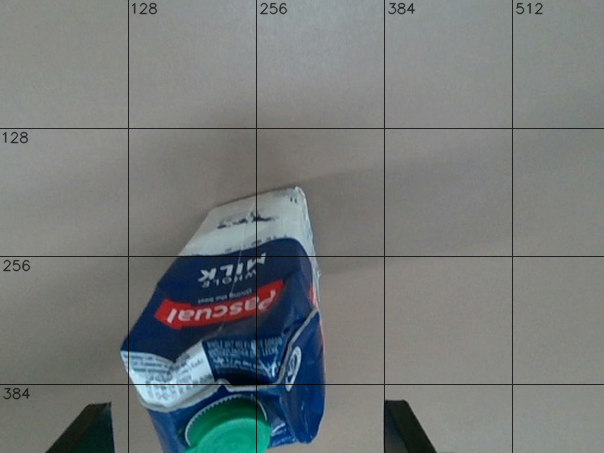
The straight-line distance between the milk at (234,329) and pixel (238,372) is 17 mm.
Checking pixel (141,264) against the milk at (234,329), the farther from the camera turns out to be pixel (141,264).
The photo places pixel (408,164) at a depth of 346 mm.
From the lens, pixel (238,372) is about 170 mm away.
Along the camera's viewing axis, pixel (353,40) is 317 mm out.
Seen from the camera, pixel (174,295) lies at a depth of 209 mm.
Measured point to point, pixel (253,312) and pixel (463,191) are 232 mm apart.
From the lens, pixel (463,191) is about 354 mm away.
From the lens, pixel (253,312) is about 180 mm away.
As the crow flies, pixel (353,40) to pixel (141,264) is 231 mm.
